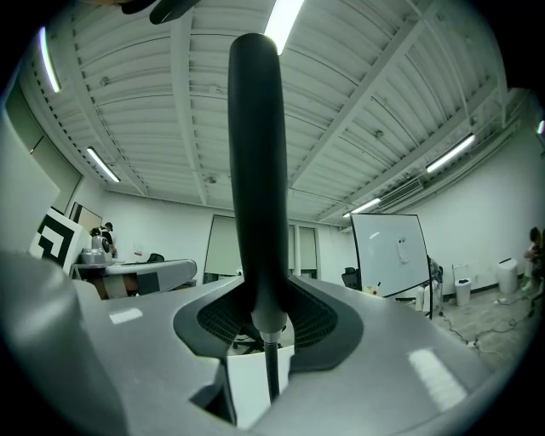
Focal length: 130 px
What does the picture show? A wide fisheye view of a bright indoor workspace, with a dark upright object in the centre and a whiteboard to the right.
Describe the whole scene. A fisheye view shows a large room with white walls and a white ribbed ceiling lit by long strip lights. A tall dark post-like object stands upright in the middle, in front of smooth grey surfaces. A whiteboard stands to the right, and a black-and-white marker pattern is visible on the left.
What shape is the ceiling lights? Long, narrow strips.
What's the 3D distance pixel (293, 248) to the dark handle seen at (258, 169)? ~12.7 ft
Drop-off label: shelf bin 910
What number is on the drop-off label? 910
